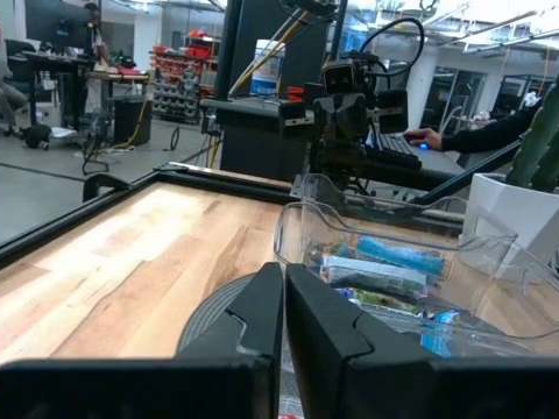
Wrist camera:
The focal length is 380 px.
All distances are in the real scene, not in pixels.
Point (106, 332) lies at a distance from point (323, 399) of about 0.42m.
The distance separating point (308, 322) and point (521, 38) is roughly 4.62m.
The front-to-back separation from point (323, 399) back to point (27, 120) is 3.21m.
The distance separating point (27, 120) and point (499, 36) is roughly 4.55m.
